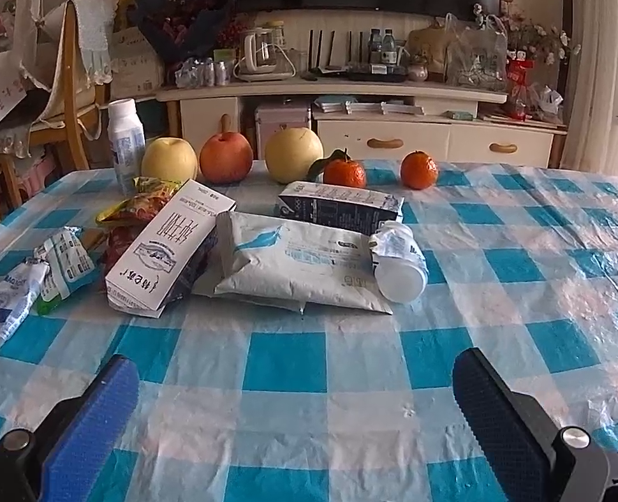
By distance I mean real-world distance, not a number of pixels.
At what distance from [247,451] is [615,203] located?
2.110 ft

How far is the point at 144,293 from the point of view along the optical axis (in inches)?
11.52

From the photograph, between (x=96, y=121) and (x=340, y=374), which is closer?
(x=340, y=374)

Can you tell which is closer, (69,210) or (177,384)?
(177,384)

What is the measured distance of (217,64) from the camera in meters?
1.370

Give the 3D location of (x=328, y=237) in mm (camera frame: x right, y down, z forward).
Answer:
(18, -12, 352)

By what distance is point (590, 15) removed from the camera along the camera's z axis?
3.763ft

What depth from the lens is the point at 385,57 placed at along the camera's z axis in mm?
1533

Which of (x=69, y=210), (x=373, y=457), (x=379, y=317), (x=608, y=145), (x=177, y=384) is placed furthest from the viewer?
(x=608, y=145)

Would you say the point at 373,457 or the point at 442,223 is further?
the point at 442,223

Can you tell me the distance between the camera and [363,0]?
4.798 feet

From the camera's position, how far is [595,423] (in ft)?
0.647

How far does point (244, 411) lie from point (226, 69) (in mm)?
1453

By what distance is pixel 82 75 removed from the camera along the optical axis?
121.8 cm

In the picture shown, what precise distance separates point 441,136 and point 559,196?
1.084 meters

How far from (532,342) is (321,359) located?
171mm

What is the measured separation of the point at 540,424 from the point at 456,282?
0.282 m

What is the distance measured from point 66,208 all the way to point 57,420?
523 mm

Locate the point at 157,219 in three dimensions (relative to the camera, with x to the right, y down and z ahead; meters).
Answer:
(-0.135, -0.028, 0.331)

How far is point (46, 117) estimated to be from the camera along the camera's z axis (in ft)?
4.035

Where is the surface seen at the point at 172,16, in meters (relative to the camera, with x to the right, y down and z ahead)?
(-0.555, -0.966, 1.332)

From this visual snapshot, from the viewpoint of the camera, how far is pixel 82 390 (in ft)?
0.757

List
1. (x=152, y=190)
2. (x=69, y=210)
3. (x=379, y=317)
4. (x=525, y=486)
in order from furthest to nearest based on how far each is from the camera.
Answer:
(x=69, y=210) > (x=152, y=190) > (x=379, y=317) > (x=525, y=486)
